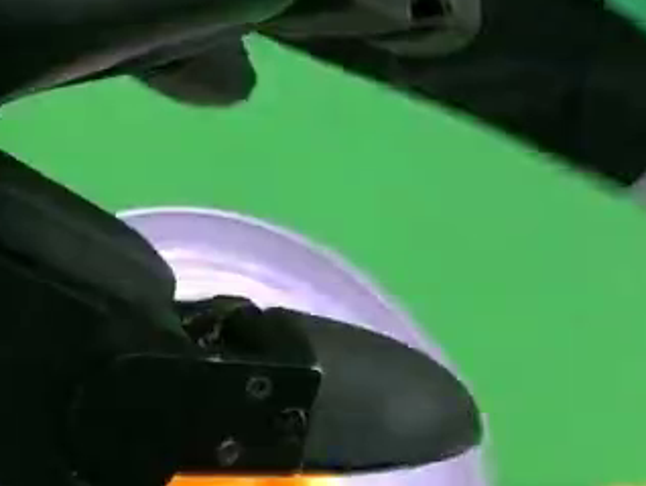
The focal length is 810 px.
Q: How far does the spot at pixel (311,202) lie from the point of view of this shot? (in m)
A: 0.433
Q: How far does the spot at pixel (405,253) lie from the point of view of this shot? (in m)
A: 0.437
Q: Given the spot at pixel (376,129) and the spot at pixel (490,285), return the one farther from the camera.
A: spot at pixel (376,129)
